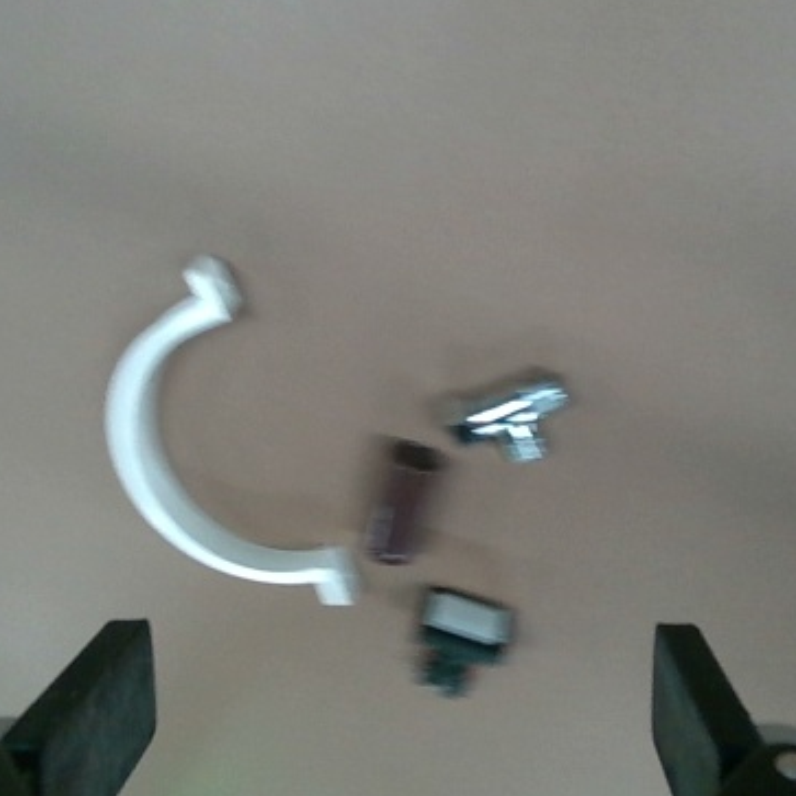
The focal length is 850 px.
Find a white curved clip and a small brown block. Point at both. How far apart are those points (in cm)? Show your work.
White curved clip: at (137, 430), depth: about 45.5 cm
Small brown block: at (400, 501), depth: about 43.8 cm
Difference across the image: about 14.6 cm
Depth difference = 45.5 - 43.8 = 1.7 cm
Total distance = sqrt(difference across the image^2 + depth difference^2) = sqrt(14.6^2 + 1.7^2) = 14.7 cm
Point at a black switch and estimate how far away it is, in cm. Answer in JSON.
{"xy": [465, 637], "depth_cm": 45.3}
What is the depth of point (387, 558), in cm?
44.6
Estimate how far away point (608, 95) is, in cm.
38.4
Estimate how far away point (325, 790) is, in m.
0.535
